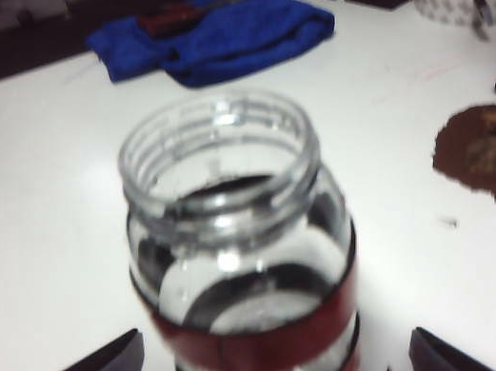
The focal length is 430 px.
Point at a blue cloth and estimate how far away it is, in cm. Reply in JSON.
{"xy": [245, 36], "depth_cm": 38.8}
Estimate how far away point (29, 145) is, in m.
0.36
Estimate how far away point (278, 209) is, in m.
0.09
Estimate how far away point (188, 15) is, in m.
0.45
